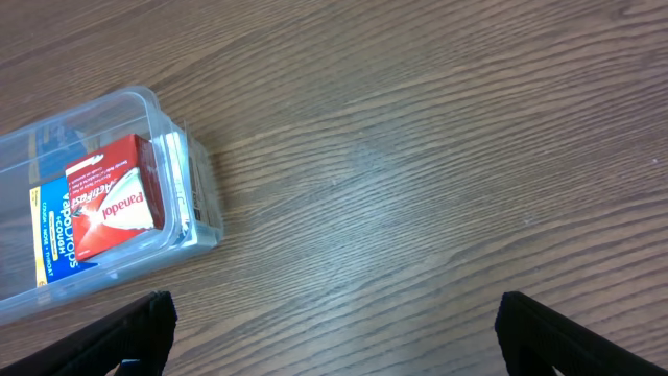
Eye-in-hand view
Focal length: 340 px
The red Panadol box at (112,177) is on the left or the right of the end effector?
left
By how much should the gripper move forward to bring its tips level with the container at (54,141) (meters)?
0.201
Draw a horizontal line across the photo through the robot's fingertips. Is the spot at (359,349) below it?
yes
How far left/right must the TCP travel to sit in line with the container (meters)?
0.235 to the left
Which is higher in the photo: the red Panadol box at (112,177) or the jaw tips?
the red Panadol box at (112,177)
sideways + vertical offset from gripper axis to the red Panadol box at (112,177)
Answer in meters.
0.177 to the left, then 0.034 down
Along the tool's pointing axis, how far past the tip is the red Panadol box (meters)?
0.176
